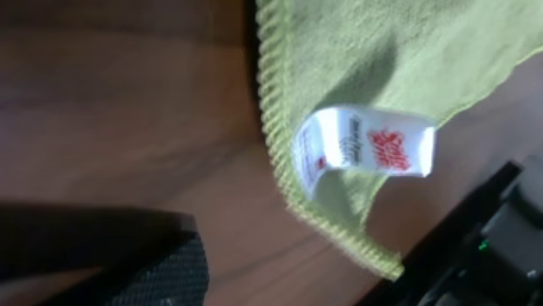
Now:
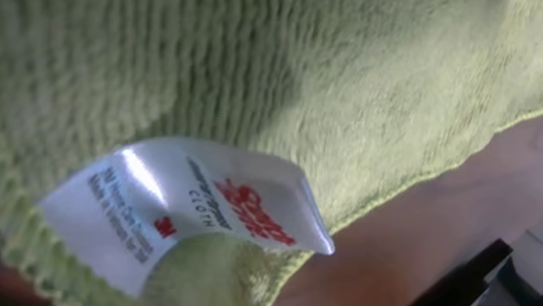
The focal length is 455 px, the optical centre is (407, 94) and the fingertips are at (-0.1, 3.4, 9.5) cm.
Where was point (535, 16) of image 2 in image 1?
out of view
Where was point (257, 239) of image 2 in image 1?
[381, 167]
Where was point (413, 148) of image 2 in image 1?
[456, 87]
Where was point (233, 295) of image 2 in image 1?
[344, 207]
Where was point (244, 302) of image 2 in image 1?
[349, 213]
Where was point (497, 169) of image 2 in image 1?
[509, 98]
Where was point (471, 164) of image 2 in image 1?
[495, 94]
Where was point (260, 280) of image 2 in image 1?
[358, 198]
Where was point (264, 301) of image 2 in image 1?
[361, 211]
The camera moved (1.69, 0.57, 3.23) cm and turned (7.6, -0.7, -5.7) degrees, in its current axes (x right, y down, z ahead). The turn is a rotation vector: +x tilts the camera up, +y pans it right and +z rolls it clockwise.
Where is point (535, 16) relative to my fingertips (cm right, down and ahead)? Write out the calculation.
Match in image 1: out of view, so can't triangulate
Estimated depth ≈ 15.6 cm
Right of the camera = (x - centre x) × depth / focal length = (535 - 407) × 15.6 / 455 = 4.4 cm
Down from the camera = (y - centre y) × depth / focal length = (16 - 94) × 15.6 / 455 = -2.7 cm
From the fingertips = (right, down, depth) - fingertips = (4.4, -2.7, 15.6) - (-0.1, 3.4, 9.5) = (4.5, -6.1, 6.1) cm
Would closing now pinch that exact spot? no
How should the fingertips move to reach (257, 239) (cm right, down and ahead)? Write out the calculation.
Match in image 1: (381, 167)
Lens distortion: small
Corrected for the turn = (381, 167) rotated by (-7.6, 0.7, 5.7) degrees = (375, 228)
Parallax in x = 375 - 257 = 118 px
Pixels from centre = 375 - 407 = -32 px
Depth = (focal length × move right - pixels from centre × move ahead) / parallax = (455 × 1.69 - (-32) × 3.23) / 118 = (768.95 - (-103.36)) / 118 = 872.31 / 118 = 7.4 cm
Right of the camera = (x - centre x) × depth / focal length = (257 - 407) × 7.4 / 455 = -2.4 cm
Down from the camera = (y - centre y) × depth / focal length = (239 - 94) × 7.4 / 455 = 2.4 cm
From the fingertips = (right, down, depth) - fingertips = (-2.4, 2.4, 7.4) - (-0.1, 3.4, 9.5) = (-2.3, -1.0, -2.1) cm
Would closing now pinch that exact spot? no
